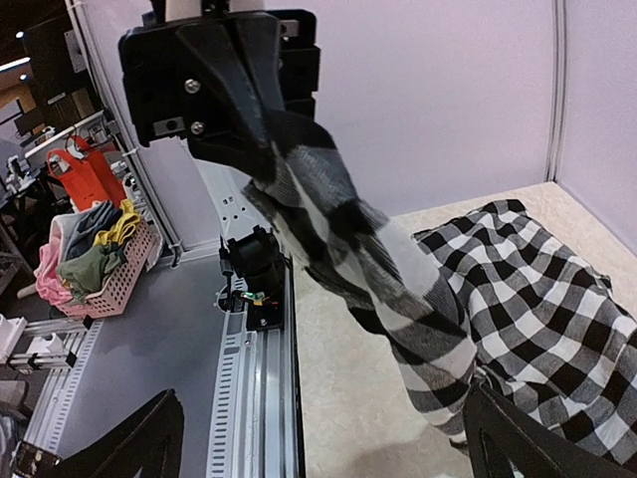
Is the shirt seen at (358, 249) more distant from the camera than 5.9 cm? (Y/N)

Y

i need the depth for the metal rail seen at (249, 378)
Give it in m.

Depth: 0.501 m.

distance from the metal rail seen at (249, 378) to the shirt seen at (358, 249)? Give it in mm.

About 478 mm apart.

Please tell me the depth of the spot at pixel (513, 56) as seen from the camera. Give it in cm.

The depth is 60.5 cm.

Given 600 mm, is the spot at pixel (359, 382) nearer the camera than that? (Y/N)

Y

